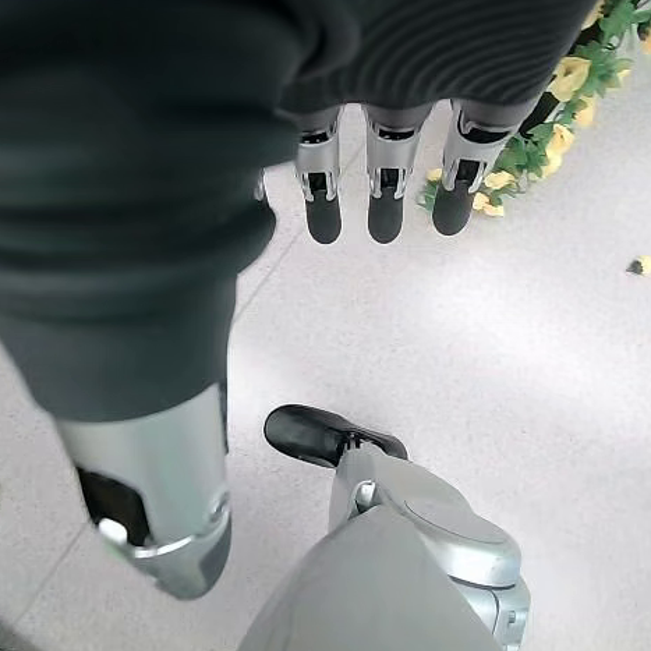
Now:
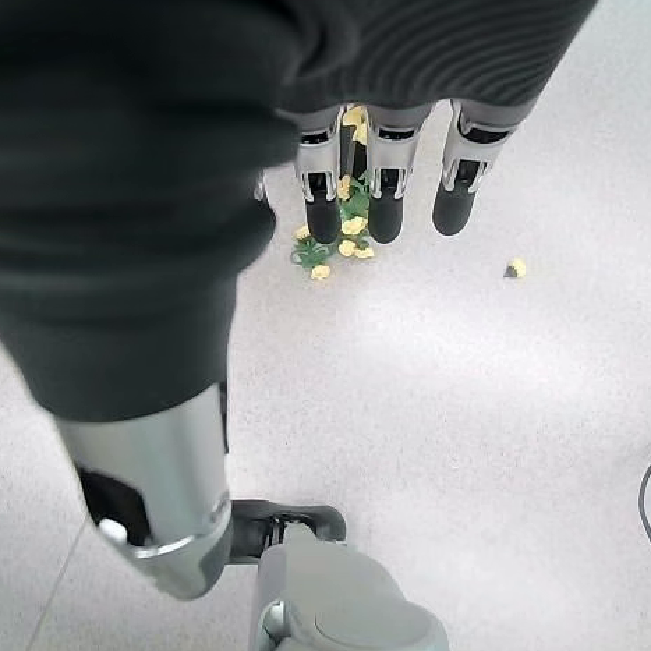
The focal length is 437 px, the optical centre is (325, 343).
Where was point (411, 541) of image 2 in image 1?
[463, 492]
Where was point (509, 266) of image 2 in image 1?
[635, 261]
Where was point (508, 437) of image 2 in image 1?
[583, 425]
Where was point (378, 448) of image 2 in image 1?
[454, 402]
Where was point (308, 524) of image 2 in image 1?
[380, 447]
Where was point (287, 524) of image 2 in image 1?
[362, 441]
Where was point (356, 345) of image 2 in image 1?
[458, 300]
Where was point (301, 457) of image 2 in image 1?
[381, 391]
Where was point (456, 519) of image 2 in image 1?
[510, 485]
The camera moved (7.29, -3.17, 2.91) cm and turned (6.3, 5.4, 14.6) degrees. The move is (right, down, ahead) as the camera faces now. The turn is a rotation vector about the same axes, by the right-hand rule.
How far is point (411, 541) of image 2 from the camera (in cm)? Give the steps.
Match in image 1: (463, 492)
Lens distortion: small
Without the rotation = (463, 492) rotated by (-6.3, -5.4, -14.6) degrees = (463, 506)
Shift in x = 463 − 411 = 52 px
Pixels from centre = 463 − 325 = 138 px
Depth = (focal length × move right − pixels from centre × move ahead) ÷ shift = (437 × 7.29 − 138 × 2.91) ÷ 52 = (3185.73 − 401.58) ÷ 52 = 2784.15 ÷ 52 = 53.5 cm
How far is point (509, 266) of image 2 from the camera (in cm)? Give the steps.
Match in image 1: (635, 261)
Lens distortion: small
Without the rotation = (635, 261) rotated by (-6.3, -5.4, -14.6) degrees = (549, 248)
Shift in x = 549 − 509 = 40 px
Pixels from centre = 549 − 325 = 224 px
Depth = (focal length × move right − pixels from centre × move ahead) ÷ shift = (437 × 7.29 − 224 × 2.91) ÷ 40 = (3185.73 − 651.84) ÷ 40 = 2533.89 ÷ 40 = 63.3 cm
